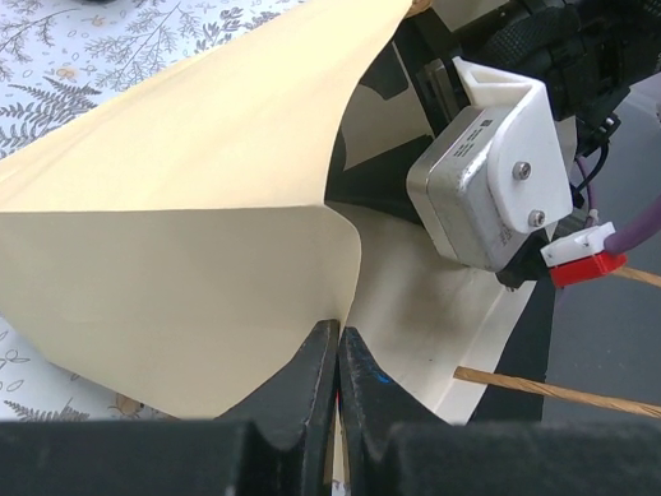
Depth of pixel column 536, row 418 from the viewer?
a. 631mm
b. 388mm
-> b
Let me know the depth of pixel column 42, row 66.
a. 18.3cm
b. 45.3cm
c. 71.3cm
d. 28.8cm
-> b
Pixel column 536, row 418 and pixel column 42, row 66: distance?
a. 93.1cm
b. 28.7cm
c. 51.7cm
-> c
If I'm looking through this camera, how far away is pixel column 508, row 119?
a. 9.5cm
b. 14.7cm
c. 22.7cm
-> b
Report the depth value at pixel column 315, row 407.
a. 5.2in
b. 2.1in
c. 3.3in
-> c
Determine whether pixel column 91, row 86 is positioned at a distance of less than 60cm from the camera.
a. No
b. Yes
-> b
